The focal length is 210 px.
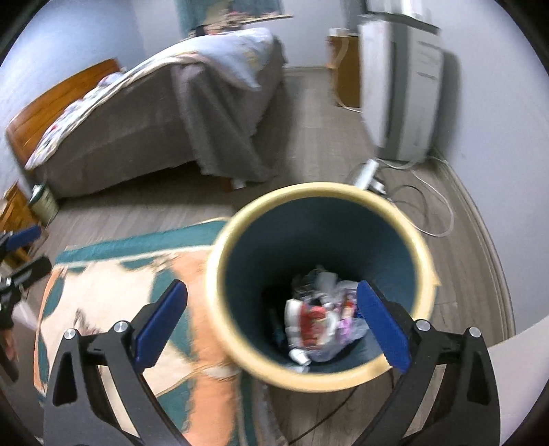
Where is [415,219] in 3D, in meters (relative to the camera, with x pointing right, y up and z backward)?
(0.437, 0.016, -0.537)

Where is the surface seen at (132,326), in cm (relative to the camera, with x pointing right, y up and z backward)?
(-5.6, -4.1, -6.5)

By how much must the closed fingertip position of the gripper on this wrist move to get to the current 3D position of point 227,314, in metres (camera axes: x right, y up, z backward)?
(-0.045, -0.053, -0.067)

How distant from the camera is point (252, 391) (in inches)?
8.01

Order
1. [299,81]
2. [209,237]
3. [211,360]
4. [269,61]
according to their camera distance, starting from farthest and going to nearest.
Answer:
[299,81], [269,61], [209,237], [211,360]

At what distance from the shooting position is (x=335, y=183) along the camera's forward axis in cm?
28.6

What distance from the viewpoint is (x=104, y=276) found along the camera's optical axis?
0.916 feet

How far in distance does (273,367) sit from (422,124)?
873mm

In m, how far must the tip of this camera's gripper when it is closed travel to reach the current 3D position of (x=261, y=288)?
0.22

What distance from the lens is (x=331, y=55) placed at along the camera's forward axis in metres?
1.01

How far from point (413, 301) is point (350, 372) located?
0.10 meters

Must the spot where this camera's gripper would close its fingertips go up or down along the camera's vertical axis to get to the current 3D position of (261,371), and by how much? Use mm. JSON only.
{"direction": "down", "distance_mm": 89}

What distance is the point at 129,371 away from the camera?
42 mm

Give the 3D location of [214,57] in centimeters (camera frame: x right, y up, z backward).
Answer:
(-16.2, 48.1, -44.8)

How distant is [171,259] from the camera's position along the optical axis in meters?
0.27

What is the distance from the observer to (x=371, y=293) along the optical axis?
93mm

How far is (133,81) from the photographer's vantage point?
0.46 metres

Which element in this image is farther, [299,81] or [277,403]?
[299,81]

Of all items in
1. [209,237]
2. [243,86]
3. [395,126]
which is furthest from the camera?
[395,126]

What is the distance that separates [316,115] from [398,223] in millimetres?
1079

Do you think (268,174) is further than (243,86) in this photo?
Yes

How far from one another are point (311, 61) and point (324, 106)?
1697mm

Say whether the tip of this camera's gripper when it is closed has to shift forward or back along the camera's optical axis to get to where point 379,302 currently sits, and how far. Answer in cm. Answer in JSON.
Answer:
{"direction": "back", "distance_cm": 4.4}

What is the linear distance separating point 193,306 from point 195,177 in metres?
0.72

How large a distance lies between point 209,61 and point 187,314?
0.61m

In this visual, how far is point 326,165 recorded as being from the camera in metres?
0.76

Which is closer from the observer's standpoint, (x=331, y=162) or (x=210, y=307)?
(x=210, y=307)
